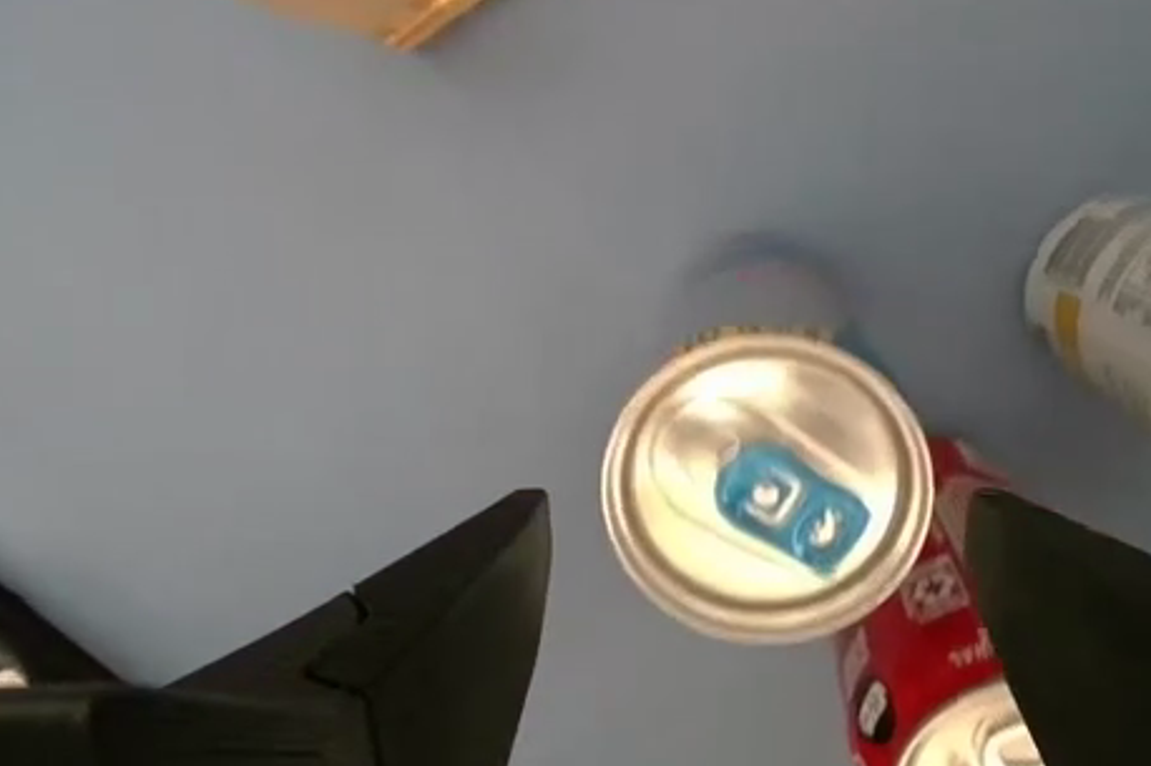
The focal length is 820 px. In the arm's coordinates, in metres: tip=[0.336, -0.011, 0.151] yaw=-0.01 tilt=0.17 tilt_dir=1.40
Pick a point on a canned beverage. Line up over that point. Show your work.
Canned beverage: pixel (767, 488)
Going straight down, the gripper lands at: (743, 480)
Offset right in the image ≈ 0.003 m
Offset up in the image ≈ -0.001 m
Image right, in the arm's axes = (cos(yaw), sin(yaw)) = (cos(-0.01), sin(-0.01)) = (1.000, -0.010)
Image up, in the arm's axes = (-sin(yaw), cos(yaw)) = (0.010, 1.000)
Move = offset right × image right + offset up × image up = 0.003 × (1.000, -0.010) + (-0.001) × (0.010, 1.000) = (0.003, -0.001) m
Goal = tip + move = (0.336, -0.011) + (0.003, -0.001) = (0.339, -0.012) m
Distance to move = √(0.003² + (-0.001)²) = 0.003 m
Lined up before the move (within 0.02 m)? 0.003 < 0.02, so yes
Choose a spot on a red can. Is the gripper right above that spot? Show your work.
Red can: pixel (941, 742)
Going straight down, the gripper lands at: (743, 480)
Offset right in the image ≈ 0.039 m
Offset up in the image ≈ -0.056 m
Image right, in the arm's axes = (cos(yaw), sin(yaw)) = (cos(-0.01), sin(-0.01)) = (1.000, -0.010)
Image up, in the arm's axes = (-sin(yaw), cos(yaw)) = (0.010, 1.000)
Move = offset right × image right + offset up × image up = 0.039 × (1.000, -0.010) + (-0.056) × (0.010, 1.000) = (0.038, -0.056) m
Goal = tip + move = (0.336, -0.011) + (0.038, -0.056) = (0.374, -0.067) m
Distance to move = √(0.038² + (-0.056)²) = 0.068 m
Lined up (within 0.02 m)? 0.068 ≥ 0.02, so no
